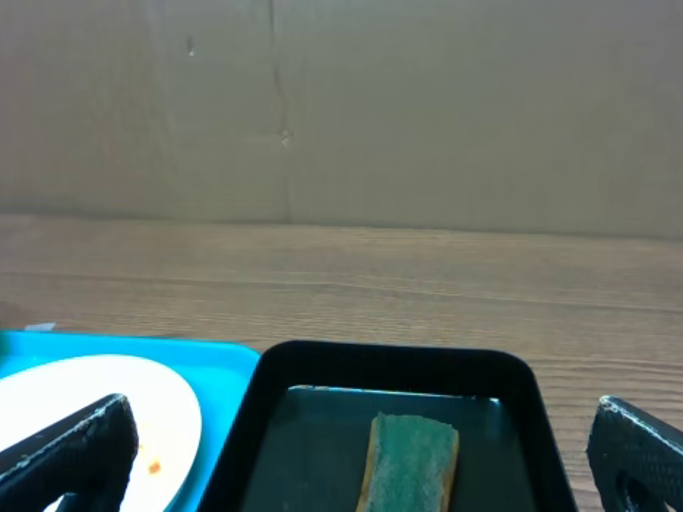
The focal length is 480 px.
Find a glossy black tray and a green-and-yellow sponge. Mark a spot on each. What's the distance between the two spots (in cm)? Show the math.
Glossy black tray: at (394, 381), depth ~ 35.1 cm
Green-and-yellow sponge: at (411, 457), depth ~ 27.0 cm
Difference across the image ~ 2.1 cm
Depth difference = 35.1 - 27.0 = 8.1 cm
Distance = sqrt(difference across the image**2 + depth difference**2) = sqrt(2.1**2 + 8.1**2) = 8.4 cm
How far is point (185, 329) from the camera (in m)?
0.434
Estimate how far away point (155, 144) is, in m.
0.622
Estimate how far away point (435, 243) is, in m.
0.588
